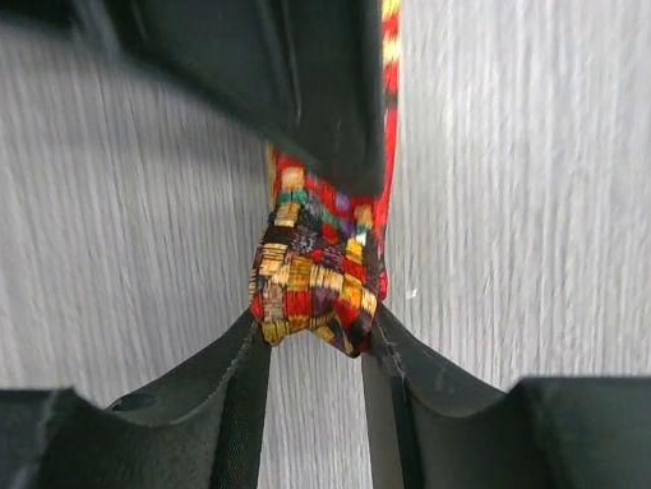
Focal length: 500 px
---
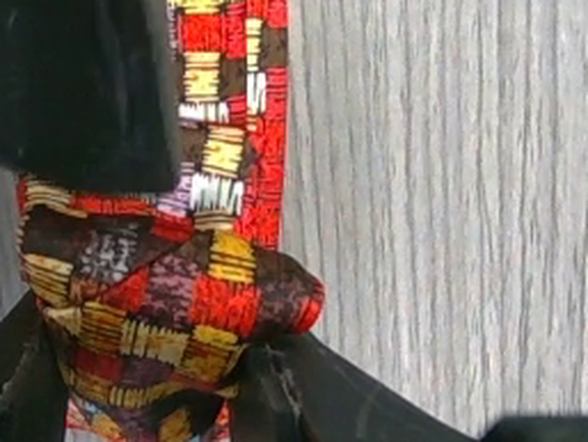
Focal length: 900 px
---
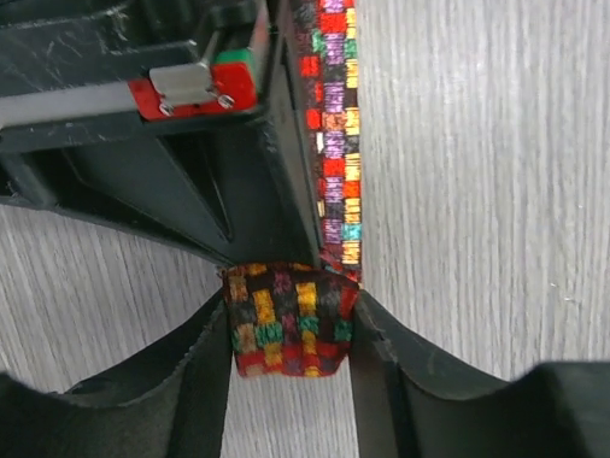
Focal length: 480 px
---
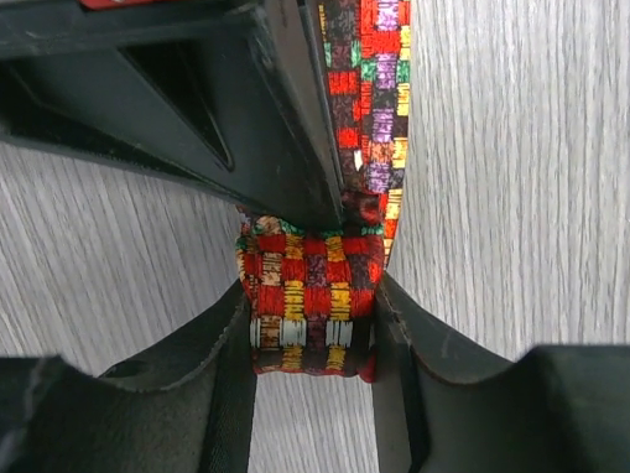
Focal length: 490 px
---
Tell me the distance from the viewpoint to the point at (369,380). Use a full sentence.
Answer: The camera is separated from the point at (369,380) by 13.1cm.
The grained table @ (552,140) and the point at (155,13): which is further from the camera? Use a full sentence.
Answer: Given the grained table @ (552,140) and the point at (155,13), the farther one from the lens is the grained table @ (552,140).
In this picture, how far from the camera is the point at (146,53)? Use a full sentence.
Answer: Relative to the camera, the point at (146,53) sits at a depth of 7.8cm.
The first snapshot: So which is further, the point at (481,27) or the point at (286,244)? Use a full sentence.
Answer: Of the point at (481,27) and the point at (286,244), the one farther from the camera is the point at (481,27).
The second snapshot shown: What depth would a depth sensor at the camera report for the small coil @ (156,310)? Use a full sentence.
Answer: From the lens, the small coil @ (156,310) is about 10.6cm away.
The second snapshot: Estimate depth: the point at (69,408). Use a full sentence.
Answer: From where the picture was taken, the point at (69,408) is about 12.4cm away.
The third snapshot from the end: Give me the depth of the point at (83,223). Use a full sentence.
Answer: The camera sees the point at (83,223) at a depth of 10.8cm.
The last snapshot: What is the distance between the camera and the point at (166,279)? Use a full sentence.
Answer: In camera coordinates, the point at (166,279) has a depth of 15.9cm.
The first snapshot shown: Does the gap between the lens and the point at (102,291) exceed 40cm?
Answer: No.
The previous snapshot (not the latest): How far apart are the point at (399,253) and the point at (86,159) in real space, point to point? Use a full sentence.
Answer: The Euclidean distance from the point at (399,253) to the point at (86,159) measures 10.4cm.
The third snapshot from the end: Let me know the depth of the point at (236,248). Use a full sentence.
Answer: The estimated depth of the point at (236,248) from the camera is 11.0cm.
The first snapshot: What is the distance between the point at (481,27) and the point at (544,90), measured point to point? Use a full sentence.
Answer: The point at (544,90) lies at a distance from the point at (481,27) of about 2.9cm.
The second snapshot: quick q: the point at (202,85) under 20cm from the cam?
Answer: Yes.
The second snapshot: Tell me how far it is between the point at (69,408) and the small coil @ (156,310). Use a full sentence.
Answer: The distance of the point at (69,408) from the small coil @ (156,310) is about 2.8cm.
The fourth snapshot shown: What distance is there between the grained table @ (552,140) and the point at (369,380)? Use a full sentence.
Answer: A straight line from the grained table @ (552,140) to the point at (369,380) would be 8.7cm long.
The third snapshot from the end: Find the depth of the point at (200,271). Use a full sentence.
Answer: Along the camera's viewing axis, the point at (200,271) is 10.6cm out.
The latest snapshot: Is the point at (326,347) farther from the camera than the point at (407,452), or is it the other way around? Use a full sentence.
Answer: Depth comparison of the point at (326,347) and the point at (407,452): the farther is the point at (326,347).
